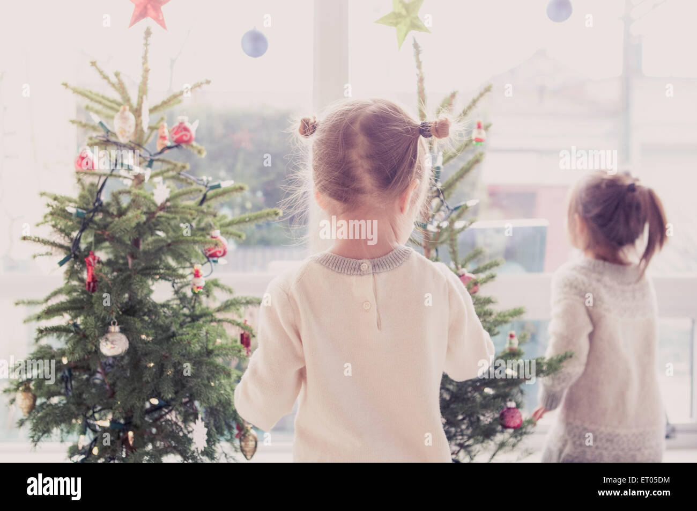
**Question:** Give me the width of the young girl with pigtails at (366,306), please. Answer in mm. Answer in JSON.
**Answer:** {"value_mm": 280}

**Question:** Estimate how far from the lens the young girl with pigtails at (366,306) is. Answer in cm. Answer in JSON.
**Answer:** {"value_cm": 93.9}

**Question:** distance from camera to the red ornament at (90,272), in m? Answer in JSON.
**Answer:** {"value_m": 1.086}

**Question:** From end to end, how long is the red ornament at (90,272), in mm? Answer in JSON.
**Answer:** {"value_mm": 62}

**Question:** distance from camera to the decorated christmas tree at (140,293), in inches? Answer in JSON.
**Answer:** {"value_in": 43.3}

